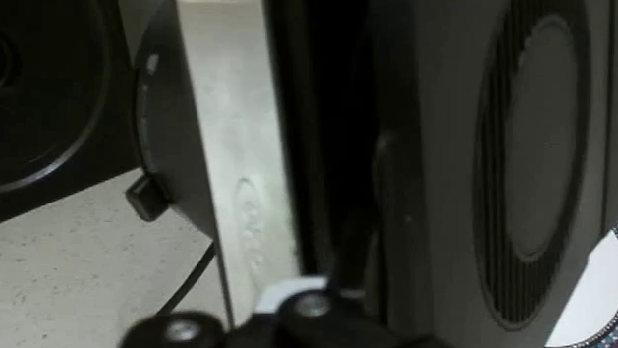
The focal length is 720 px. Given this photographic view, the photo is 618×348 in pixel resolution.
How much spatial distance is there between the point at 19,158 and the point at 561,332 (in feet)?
1.594

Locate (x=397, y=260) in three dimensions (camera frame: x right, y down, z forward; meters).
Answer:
(0.020, 0.020, 0.164)

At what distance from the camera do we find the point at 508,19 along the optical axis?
187 mm

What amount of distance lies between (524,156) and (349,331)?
12.2cm

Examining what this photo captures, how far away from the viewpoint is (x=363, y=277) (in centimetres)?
12.8

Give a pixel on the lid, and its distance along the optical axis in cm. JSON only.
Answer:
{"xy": [444, 42], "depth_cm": 15.9}

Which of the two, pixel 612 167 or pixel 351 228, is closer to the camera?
pixel 351 228

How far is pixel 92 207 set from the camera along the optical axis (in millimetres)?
513

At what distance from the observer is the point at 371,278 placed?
13.2 centimetres

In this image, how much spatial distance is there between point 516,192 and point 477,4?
0.065 m

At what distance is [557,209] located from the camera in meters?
0.247

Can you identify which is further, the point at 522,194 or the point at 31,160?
the point at 31,160

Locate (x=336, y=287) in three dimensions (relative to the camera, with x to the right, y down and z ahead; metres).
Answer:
(0.005, 0.019, 0.124)

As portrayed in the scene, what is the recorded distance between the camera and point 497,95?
189 millimetres

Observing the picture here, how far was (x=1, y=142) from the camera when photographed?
1.394 ft

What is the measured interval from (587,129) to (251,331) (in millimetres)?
188

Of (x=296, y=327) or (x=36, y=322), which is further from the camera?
(x=36, y=322)

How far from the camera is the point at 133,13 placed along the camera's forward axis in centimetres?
45.3
